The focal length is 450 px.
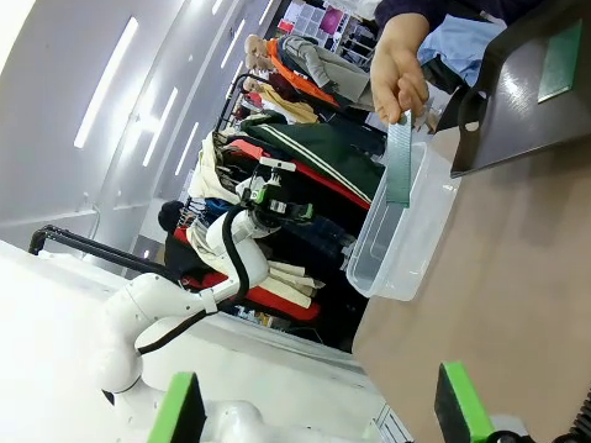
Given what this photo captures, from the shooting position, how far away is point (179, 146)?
5.188 m

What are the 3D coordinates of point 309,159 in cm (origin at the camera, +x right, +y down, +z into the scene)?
(5.6, -25.9, 186.1)

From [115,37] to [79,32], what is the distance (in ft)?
1.707

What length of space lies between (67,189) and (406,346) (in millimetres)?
2645

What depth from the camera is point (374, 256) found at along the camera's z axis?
1.010 m

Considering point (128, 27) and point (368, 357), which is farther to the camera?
point (128, 27)

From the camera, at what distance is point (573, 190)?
526 mm

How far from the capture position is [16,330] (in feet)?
5.124

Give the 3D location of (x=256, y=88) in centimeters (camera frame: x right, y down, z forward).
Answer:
(-28.7, -96.0, 311.9)

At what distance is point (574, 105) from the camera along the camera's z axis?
48.9cm

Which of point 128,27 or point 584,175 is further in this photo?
point 128,27

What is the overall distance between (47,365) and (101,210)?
2.184 meters

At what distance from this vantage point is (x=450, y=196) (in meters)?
0.845

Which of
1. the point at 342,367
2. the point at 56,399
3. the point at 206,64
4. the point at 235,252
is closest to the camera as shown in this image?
the point at 235,252

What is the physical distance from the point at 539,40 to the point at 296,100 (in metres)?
2.508

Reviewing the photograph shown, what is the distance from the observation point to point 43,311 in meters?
1.590

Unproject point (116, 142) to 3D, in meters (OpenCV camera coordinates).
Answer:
(-1.450, -0.652, 3.400)

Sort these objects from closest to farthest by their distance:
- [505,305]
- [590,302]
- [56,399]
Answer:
[590,302] < [505,305] < [56,399]

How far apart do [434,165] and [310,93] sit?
226.1cm

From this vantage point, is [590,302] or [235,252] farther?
[235,252]

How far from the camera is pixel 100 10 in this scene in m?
2.249

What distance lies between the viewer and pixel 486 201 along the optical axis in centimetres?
74.1

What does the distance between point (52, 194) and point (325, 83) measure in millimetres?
1916
